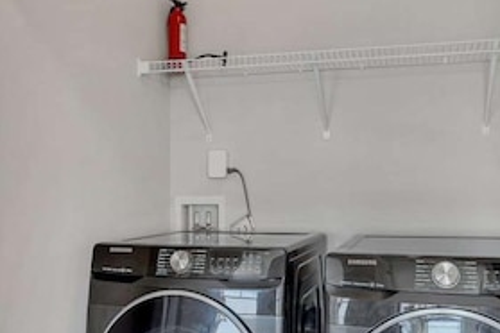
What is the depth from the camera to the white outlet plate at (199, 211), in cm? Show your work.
Edge pixels: (172, 213), (225, 213)
Actual size across the line of sight ≈ 25.7 cm
Size in pixels = 225 − 172 = 53 px
Focal length ≈ 490 px
Depth = focal length × actual size / size in pixels = 490 × 25.7 / 53 = 237.6 cm
